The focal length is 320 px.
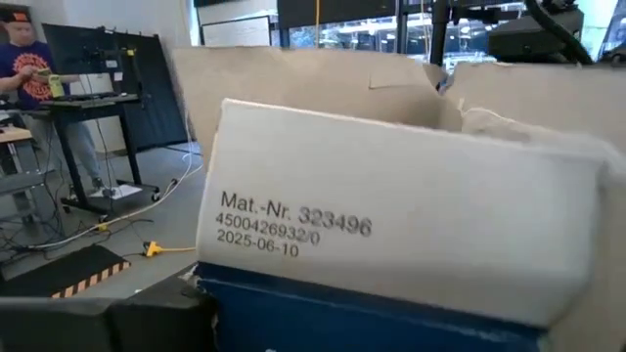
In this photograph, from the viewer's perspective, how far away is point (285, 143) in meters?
0.063

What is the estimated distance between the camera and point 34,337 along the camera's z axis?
0.121 feet

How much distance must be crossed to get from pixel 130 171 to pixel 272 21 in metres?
2.403

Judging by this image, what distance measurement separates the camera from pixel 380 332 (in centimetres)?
5.9

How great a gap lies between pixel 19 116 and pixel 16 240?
94.1 cm

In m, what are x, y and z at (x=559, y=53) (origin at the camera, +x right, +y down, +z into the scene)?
(0.187, -0.096, 0.240)

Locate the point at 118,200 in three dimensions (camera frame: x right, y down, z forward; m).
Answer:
(-1.830, 0.202, 2.917)

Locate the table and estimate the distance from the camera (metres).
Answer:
(96, 101), 2.388 metres

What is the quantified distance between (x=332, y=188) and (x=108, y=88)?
3010 mm

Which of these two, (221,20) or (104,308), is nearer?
(104,308)

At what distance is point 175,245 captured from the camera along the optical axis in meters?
2.249

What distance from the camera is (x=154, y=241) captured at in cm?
232.2

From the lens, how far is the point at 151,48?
13.023 ft

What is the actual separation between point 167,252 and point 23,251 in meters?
1.036

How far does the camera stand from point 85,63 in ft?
7.405

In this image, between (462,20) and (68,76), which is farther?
(68,76)

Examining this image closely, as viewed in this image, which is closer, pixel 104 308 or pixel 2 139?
pixel 104 308

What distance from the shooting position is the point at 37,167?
2452mm
